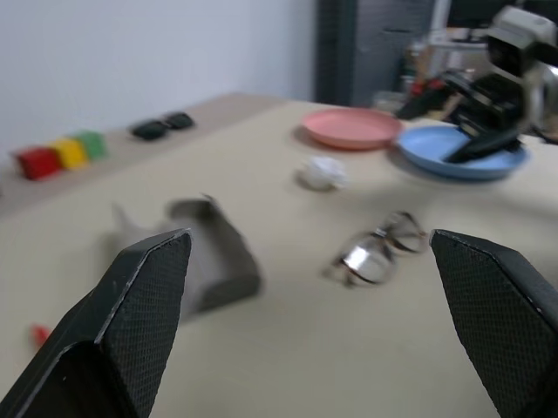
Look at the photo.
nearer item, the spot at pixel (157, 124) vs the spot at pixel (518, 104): The spot at pixel (518, 104)
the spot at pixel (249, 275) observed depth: 28.3 centimeters
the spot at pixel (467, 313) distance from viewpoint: 8.1 centimeters
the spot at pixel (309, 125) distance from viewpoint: 65.6 centimeters
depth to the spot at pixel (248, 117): 76.3 centimeters
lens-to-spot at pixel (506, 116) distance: 32.7 centimeters
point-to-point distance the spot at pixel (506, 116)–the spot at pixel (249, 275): 28.8 centimeters
